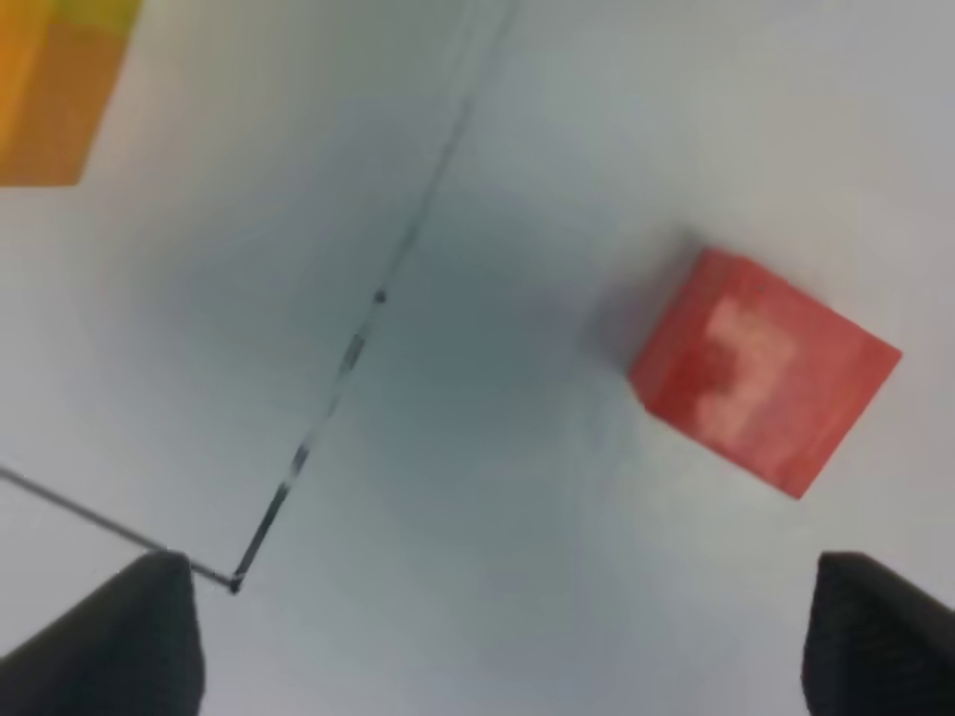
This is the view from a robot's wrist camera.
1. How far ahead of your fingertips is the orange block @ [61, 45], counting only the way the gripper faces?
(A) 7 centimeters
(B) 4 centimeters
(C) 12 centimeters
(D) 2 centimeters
(C)
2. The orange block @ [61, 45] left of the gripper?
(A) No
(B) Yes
(B)
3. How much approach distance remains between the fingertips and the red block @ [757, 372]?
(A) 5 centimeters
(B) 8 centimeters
(B)
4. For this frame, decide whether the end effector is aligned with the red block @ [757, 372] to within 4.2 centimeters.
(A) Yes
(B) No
(B)
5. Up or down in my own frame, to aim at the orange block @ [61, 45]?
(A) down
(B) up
(B)
